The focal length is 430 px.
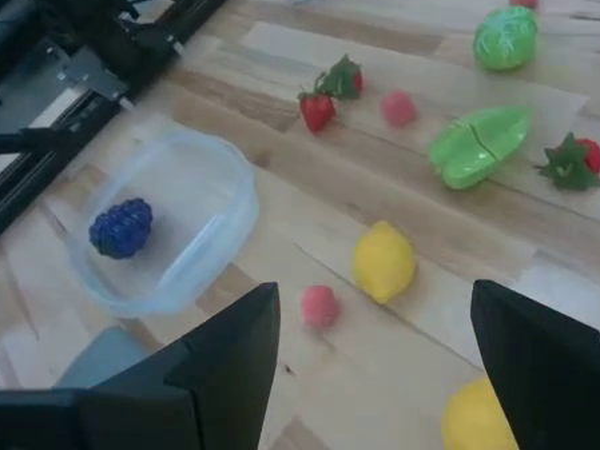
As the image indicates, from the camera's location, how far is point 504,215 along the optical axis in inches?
11.63

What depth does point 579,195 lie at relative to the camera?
0.913 feet

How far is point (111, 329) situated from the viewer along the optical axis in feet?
1.264

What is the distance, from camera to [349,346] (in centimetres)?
30.0

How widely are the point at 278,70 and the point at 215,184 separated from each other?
0.530ft

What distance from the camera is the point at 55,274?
48.9 cm

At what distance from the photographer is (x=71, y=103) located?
0.658 metres

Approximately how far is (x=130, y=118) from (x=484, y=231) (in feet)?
1.570

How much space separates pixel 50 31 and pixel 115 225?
32.6 centimetres

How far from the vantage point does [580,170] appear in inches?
10.29

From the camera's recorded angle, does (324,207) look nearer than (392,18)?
Yes

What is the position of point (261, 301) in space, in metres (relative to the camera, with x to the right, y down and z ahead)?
(-0.008, 0.016, 0.094)

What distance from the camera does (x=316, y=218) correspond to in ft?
1.211

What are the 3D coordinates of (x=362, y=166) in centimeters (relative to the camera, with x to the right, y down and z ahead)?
(5.5, -5.1, 37.4)

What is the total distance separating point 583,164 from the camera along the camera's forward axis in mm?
258

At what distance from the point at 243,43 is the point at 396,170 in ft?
1.039

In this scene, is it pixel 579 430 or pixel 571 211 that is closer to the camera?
pixel 579 430

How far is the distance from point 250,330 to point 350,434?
225 millimetres

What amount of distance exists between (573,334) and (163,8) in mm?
759

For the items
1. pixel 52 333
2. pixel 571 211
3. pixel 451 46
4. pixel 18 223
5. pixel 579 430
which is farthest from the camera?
pixel 18 223

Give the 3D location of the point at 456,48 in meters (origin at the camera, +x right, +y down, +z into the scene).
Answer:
(0.146, -0.165, 0.395)

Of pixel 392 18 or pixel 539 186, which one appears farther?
pixel 392 18

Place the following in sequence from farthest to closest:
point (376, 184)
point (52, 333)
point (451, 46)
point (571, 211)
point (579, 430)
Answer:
point (52, 333)
point (451, 46)
point (376, 184)
point (571, 211)
point (579, 430)
